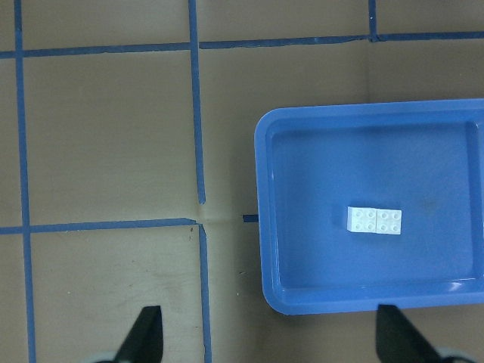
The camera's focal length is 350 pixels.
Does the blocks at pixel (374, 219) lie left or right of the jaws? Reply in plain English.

From the hand's current position, the blocks at pixel (374, 219) is to the right.

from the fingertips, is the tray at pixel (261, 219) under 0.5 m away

yes

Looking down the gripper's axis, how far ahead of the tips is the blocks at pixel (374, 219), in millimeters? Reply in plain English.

The axial distance from the jaws to the blocks at pixel (374, 219) is 299 mm.

